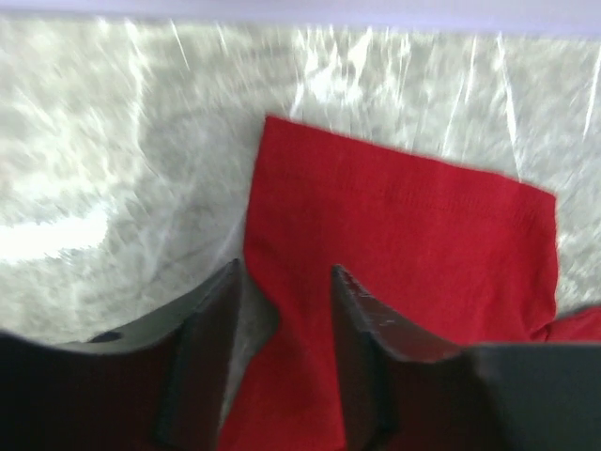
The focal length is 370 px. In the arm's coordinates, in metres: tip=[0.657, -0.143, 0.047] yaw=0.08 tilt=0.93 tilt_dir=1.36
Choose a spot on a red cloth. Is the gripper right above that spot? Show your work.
Red cloth: pixel (452, 243)
Spot straight below the gripper: (271, 266)
Gap right in the picture ≈ 0.104 m
Gap up in the picture ≈ 0.011 m
Picture right, in the arm's axes = (cos(yaw), sin(yaw)) = (cos(0.08), sin(0.08)) = (0.997, 0.080)
Picture up, in the arm's axes = (-sin(yaw), cos(yaw)) = (-0.080, 0.997)
Move = gap right × picture right + gap up × picture up = 0.104 × (0.997, 0.080) + 0.011 × (-0.080, 0.997) = (0.103, 0.019) m
Target = tip + move = (0.657, -0.143) + (0.103, 0.019) = (0.760, -0.124) m
Distance to move = √(0.103² + 0.019²) = 0.105 m
Lined up (within 0.02 m)? 0.105 ≥ 0.02, so no
